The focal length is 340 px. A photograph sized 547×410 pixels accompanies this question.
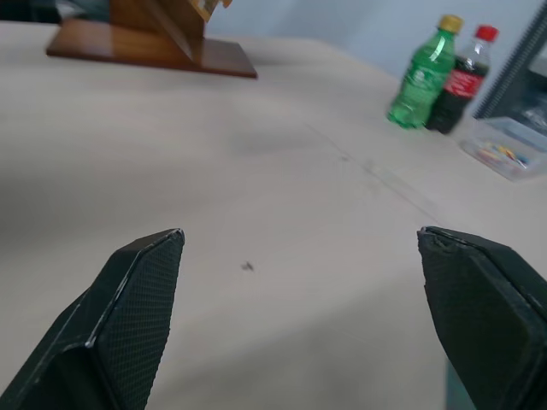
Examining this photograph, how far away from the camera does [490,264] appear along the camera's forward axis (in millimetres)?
70

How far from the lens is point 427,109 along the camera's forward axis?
504mm

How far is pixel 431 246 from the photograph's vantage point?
92 mm

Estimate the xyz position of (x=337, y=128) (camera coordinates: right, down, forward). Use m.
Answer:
(0.095, -0.104, 0.474)

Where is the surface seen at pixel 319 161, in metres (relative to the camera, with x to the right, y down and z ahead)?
(0.057, -0.047, 0.389)

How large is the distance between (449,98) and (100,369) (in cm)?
56.7

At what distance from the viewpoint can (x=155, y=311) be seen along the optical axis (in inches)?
3.12

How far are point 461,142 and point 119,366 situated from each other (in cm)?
57.4

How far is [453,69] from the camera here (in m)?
0.48

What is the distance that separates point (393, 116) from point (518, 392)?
52.4 centimetres

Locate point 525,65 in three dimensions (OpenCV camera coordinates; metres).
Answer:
(0.565, -0.302, 0.737)

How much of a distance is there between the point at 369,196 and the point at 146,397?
1.034 ft

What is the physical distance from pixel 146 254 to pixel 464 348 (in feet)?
0.25

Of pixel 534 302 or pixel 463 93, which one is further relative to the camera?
pixel 463 93

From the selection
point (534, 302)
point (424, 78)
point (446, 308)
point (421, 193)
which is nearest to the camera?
point (534, 302)

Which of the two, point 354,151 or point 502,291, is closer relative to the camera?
point 502,291

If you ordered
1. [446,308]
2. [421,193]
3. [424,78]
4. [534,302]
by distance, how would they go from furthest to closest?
[424,78]
[421,193]
[446,308]
[534,302]

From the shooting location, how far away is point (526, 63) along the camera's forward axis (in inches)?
28.89

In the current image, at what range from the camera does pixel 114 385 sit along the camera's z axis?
6.0 centimetres

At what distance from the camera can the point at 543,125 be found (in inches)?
32.79

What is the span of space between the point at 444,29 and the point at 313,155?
0.27m

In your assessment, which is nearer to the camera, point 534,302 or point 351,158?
point 534,302

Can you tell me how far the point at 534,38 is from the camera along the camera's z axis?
71.2cm
